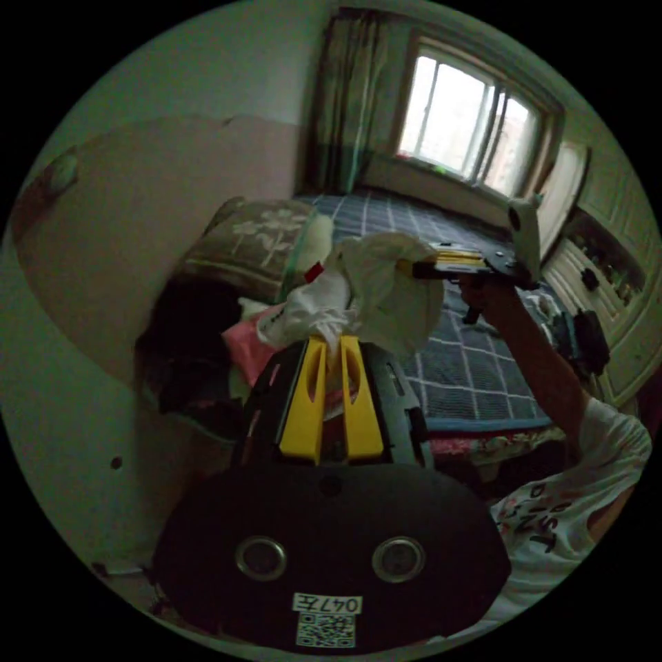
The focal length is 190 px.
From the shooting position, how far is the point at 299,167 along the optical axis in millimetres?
1384

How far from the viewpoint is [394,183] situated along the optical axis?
5.675ft

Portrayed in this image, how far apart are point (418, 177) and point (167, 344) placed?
8.410 ft

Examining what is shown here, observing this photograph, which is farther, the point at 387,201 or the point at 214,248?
the point at 387,201

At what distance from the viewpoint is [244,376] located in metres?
0.416

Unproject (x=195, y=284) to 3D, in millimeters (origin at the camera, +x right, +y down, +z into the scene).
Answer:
(-429, -161, 502)

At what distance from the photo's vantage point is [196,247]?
531 millimetres

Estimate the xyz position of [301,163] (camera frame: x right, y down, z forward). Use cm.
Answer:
(-30.5, -161.7, 138.4)

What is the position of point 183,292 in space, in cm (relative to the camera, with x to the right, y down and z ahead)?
(-46.7, -13.8, 49.1)

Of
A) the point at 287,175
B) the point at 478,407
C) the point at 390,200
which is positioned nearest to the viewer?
the point at 478,407

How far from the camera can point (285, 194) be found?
1.330 m

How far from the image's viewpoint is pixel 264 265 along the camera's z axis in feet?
1.828

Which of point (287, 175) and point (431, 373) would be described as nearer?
point (431, 373)

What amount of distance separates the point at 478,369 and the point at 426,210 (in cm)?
191.8

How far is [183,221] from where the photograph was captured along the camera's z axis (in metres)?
0.485

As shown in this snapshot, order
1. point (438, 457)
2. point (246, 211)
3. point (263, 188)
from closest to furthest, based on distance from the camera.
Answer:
point (438, 457), point (246, 211), point (263, 188)

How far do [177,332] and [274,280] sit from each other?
12.98 inches

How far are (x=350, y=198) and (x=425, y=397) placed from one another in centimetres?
181.4

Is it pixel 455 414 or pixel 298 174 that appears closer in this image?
pixel 455 414

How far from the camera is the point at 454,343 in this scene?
2.181ft

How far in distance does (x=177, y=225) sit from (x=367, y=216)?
4.228 feet

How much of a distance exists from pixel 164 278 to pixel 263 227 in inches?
15.62

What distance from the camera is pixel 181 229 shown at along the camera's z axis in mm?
487
